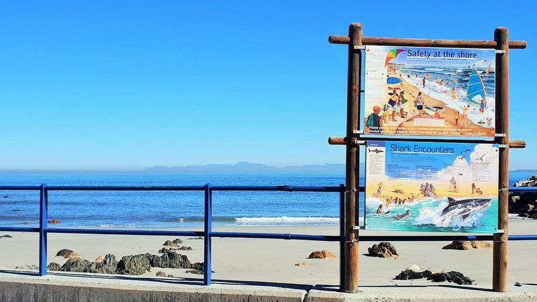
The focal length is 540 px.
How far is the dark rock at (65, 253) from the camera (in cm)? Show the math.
Opposite edges: (55, 256), (73, 251)
Actual size ≈ 42.2 cm
Size in the image = √((73 - 55)² + (256 - 251)²) = 19 px
Depth = focal length · actual size / size in the image = 540 · 42.2 / 19 = 1199.4 cm
